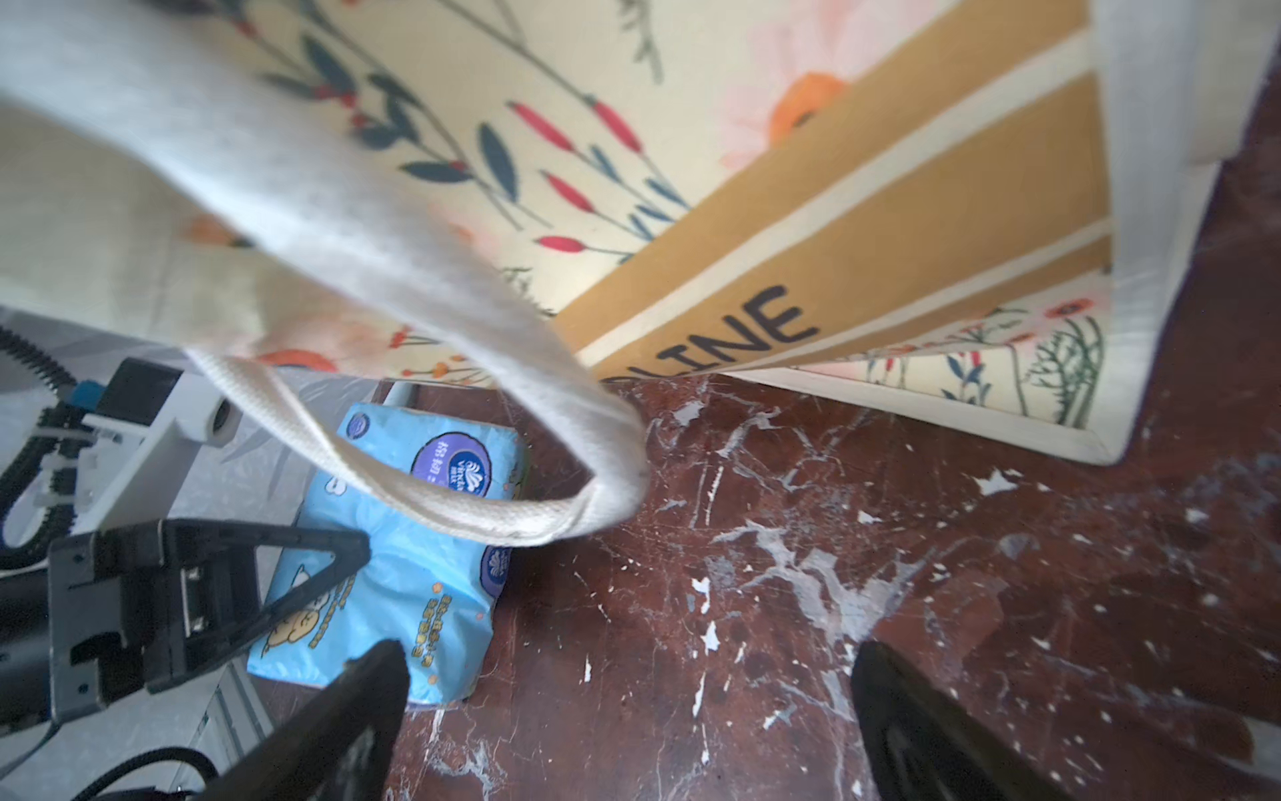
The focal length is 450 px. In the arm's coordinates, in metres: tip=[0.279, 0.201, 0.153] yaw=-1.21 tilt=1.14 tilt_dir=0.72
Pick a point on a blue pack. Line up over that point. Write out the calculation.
Blue pack: at (424, 591)
Where the gripper would land: (834, 683)
Offset right in the image ≈ -0.168 m
Offset up in the image ≈ 0.039 m
Image right, in the arm's axes = (cos(yaw), sin(yaw)) = (cos(-1.21), sin(-1.21)) = (0.353, -0.936)
Image up, in the arm's axes = (-sin(yaw), cos(yaw)) = (0.936, 0.353)
Move = offset right × image right + offset up × image up = -0.168 × (0.353, -0.936) + 0.039 × (0.936, 0.353) = (-0.023, 0.171) m
Target = tip + move = (0.279, 0.201) + (-0.023, 0.171) = (0.256, 0.372) m
Distance to move = √((-0.023)² + 0.171²) = 0.173 m
Lined up before the move (within 0.02 m)? 0.173 ≥ 0.02, so no
